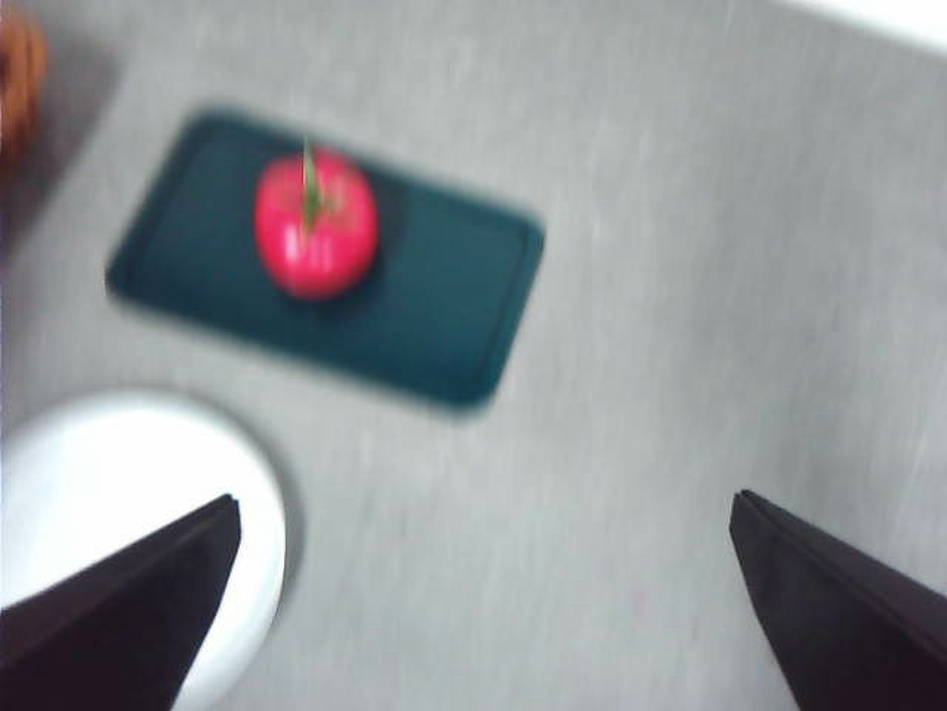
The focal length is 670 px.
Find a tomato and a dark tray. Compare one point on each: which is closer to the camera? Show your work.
Tomato: at (317, 218), depth ≈ 40.1 cm
Dark tray: at (429, 322), depth ≈ 46.0 cm
Depths: 40.1 < 46.0
Answer: tomato
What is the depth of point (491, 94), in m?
0.517
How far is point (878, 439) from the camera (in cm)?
48.4
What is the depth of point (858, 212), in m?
0.531
